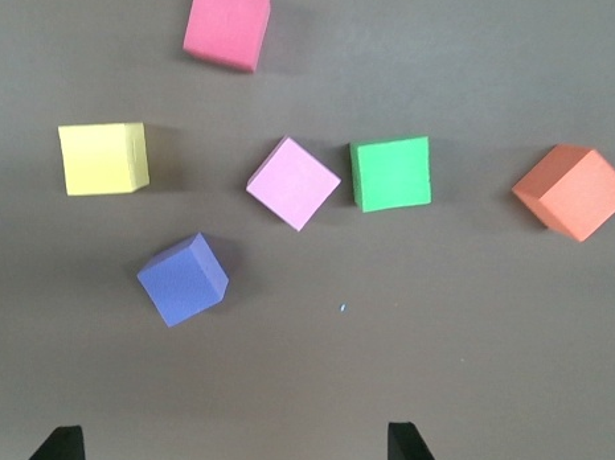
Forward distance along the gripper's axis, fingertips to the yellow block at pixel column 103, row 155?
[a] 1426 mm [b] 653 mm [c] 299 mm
c
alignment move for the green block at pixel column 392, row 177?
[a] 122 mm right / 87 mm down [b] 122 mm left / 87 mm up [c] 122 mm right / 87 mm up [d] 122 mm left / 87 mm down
c
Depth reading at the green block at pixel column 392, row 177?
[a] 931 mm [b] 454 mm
b
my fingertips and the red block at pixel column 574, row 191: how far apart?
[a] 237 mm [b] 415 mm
b
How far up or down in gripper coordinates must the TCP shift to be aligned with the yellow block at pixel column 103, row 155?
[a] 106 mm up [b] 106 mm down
a
